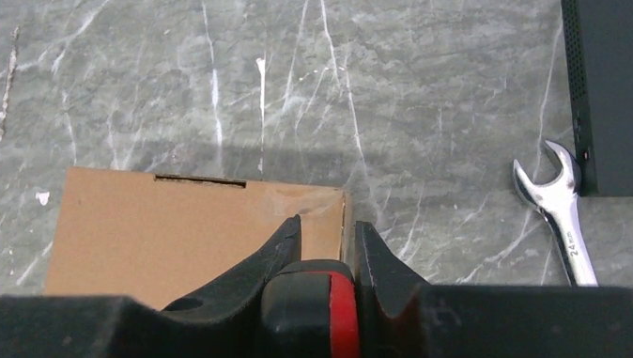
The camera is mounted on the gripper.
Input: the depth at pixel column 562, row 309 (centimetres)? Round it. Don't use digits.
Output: three centimetres
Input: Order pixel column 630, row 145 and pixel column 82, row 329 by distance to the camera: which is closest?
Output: pixel column 82, row 329
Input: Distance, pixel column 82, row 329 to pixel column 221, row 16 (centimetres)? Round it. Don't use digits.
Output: thirty-five centimetres
